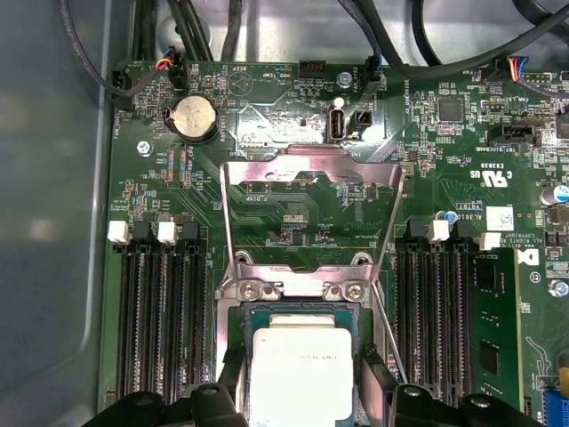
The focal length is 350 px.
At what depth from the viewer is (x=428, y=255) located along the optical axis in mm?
159

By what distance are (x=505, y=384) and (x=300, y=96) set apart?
5.88 inches

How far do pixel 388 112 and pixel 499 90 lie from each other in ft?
0.187

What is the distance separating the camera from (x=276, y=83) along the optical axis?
6.71 inches

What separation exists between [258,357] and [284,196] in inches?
2.84

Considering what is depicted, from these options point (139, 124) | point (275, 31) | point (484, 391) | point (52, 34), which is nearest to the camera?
point (52, 34)

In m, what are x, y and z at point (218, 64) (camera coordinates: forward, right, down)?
(0.171, -0.031, -0.074)

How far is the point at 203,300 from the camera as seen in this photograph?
0.158m

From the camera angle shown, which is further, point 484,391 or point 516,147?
point 516,147

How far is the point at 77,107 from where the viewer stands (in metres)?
0.143

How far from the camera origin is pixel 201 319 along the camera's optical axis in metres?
0.158

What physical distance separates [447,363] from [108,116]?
0.192 m

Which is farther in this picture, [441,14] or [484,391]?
[441,14]

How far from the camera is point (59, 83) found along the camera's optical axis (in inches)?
5.14

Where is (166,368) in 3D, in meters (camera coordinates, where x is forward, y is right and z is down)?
(0.156, -0.051, 0.067)

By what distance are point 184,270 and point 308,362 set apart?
0.221 ft

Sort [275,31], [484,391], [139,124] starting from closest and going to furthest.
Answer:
[484,391] < [139,124] < [275,31]

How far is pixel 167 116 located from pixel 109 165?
3.6 centimetres

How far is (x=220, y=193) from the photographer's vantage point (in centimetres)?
16.7

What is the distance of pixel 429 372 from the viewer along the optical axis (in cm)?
15.6

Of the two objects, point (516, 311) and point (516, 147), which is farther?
point (516, 147)

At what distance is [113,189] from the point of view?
0.539 ft

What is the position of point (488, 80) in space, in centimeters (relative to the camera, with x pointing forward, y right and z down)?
(17.2, 10.1, -6.7)
